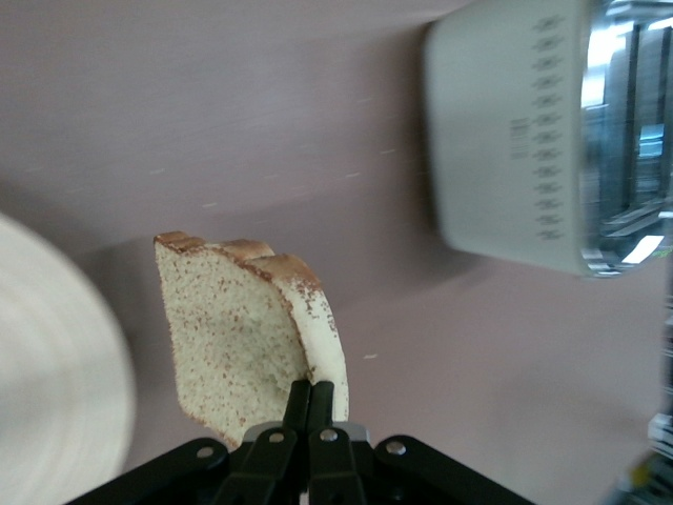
Query: How far do you reckon the beige toaster at (514, 138) is from the bread at (237, 337)?
Result: About 0.277 m
Query: I want to know how far pixel (636, 143) is from the camera.
Result: About 0.334 m
Query: What's the difference between how far pixel (502, 411) is and how far the bread at (237, 337) is from the camera?
Result: About 0.409 m
Query: The beige toaster at (514, 138) is how far from the camera?
Result: About 0.332 m
Query: Pixel (8, 214) and pixel (134, 299): distance?
Result: About 0.096 m
Query: Pixel (570, 312) and pixel (8, 214): which of them is farther from the lens?
Result: Pixel (570, 312)
Query: Based on this photo, what's the distance between pixel (636, 143) and pixel (106, 371)?
Result: About 0.441 m
